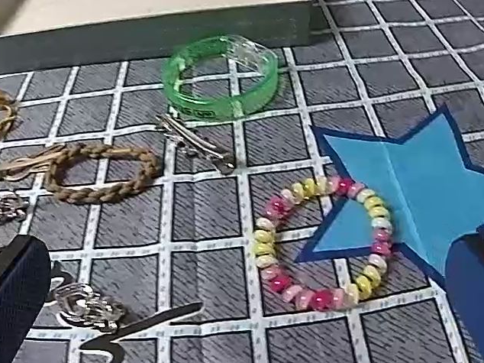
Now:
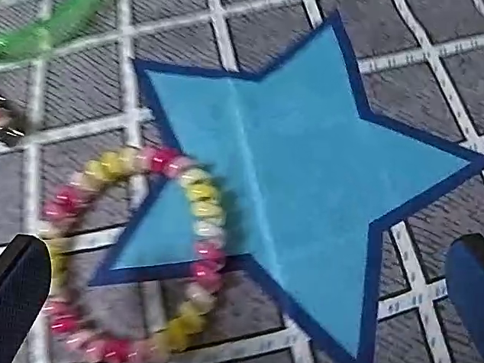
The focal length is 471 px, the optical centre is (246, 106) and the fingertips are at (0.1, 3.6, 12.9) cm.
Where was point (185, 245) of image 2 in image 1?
[364, 237]
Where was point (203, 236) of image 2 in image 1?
[380, 229]
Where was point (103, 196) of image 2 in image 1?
[301, 207]
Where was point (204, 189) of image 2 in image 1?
[377, 201]
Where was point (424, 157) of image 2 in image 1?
out of view
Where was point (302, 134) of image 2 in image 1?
[431, 176]
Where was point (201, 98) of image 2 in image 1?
[363, 152]
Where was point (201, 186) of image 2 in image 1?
[375, 199]
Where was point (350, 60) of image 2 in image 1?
[457, 134]
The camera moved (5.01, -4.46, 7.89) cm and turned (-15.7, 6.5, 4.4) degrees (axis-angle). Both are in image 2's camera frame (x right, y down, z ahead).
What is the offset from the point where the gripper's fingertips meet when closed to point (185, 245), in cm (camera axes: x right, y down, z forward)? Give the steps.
Same point in image 1: (364, 237)
Lens distortion: small
Corrected for the turn = (364, 237) rotated by (15.7, -6.5, -4.4) degrees = (310, 97)
Shift in y = 97 - 245 = -148 px
Pixels from centre = 97 - 106 = -9 px
Depth = (focal length * move down - pixels from centre * move ahead) / shift = (471 * (-4.46) - (-9) * 7.89) / (-148) = (-2100.66 - (-71.01)) / (-148) = -2029.65 / (-148) = 13.7 cm
Right of the camera ~ -1.8 cm
Down from the camera ~ 4.2 cm
From the fingertips = (right, down, depth) - fingertips = (-1.8, 4.2, 13.7) - (0.1, 3.6, 12.9) = (-1.9, 0.6, 0.8) cm
Is that point where the fingertips would close? maybe
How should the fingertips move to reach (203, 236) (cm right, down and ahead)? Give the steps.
Same point in image 1: (380, 229)
Lens distortion: small
Corrected for the turn = (380, 229) rotated by (15.7, -6.5, -4.4) degrees = (324, 88)
Shift in y = 88 - 236 = -148 px
Pixels from centre = 88 - 106 = -18 px
Depth = (focal length * move down - pixels from centre * move ahead) / shift = (471 * (-4.46) - (-18) * 7.89) / (-148) = (-2100.66 - (-142.02)) / (-148) = -1958.64 / (-148) = 13.2 cm
Right of the camera ~ -1.2 cm
Down from the camera ~ 3.8 cm
From the fingertips = (right, down, depth) - fingertips = (-1.2, 3.8, 13.2) - (0.1, 3.6, 12.9) = (-1.3, 0.2, 0.3) cm
Is that point where the fingertips would close? yes
